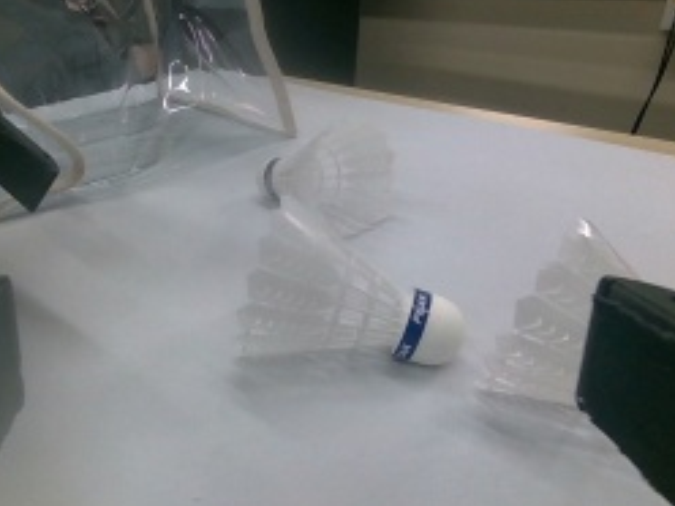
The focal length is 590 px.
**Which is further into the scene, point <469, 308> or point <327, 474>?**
point <469, 308>

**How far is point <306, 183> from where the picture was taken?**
33.8 cm

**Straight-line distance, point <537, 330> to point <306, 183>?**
18.4 cm

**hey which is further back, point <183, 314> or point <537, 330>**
point <183, 314>

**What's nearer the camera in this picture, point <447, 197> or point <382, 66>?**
point <447, 197>

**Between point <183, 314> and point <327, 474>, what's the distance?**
10.4 cm

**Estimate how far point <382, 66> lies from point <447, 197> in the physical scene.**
147.4 cm

